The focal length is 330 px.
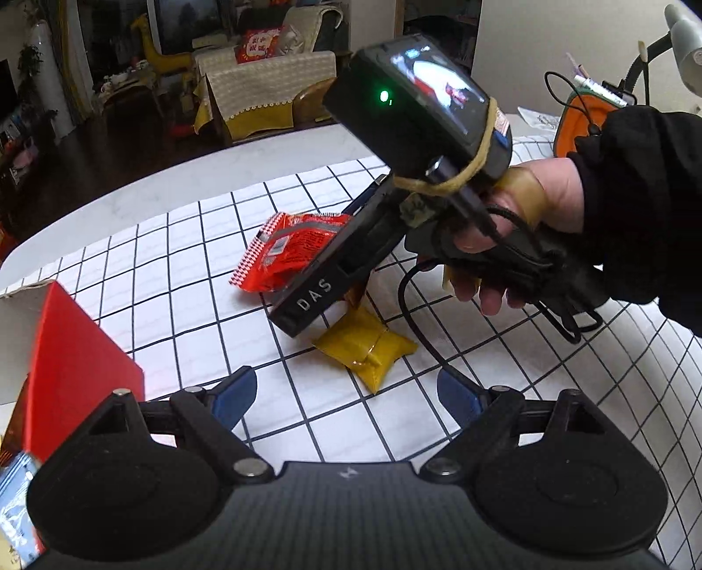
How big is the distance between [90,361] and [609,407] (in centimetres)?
35.8

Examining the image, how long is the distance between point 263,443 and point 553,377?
0.210 metres

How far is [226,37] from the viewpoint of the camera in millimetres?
3030

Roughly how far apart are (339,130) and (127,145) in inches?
104.29

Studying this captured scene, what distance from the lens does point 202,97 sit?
62.32 inches

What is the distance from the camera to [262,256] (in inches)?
9.52

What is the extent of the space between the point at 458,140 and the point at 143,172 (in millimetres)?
2263

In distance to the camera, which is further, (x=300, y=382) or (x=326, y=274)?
(x=300, y=382)

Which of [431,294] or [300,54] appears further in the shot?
[300,54]

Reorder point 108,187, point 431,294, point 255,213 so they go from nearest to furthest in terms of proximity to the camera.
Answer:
point 431,294 < point 255,213 < point 108,187

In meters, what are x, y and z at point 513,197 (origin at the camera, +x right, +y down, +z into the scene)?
(0.074, -0.042, 0.128)

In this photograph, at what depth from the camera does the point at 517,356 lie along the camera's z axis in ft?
0.721

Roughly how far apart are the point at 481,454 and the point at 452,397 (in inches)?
2.31

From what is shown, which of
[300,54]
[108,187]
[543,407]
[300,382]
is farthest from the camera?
[108,187]

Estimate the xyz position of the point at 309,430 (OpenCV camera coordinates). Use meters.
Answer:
(-0.023, 0.085, 0.188)

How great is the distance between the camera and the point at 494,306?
17.9cm

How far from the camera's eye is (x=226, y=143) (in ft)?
5.560

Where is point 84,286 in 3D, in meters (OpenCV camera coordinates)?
(-0.267, -0.006, 0.255)

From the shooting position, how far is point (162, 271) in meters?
0.266

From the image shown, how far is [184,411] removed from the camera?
79mm

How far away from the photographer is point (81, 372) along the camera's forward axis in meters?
0.128

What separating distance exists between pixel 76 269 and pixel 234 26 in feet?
14.651

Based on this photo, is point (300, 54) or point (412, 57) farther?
point (300, 54)
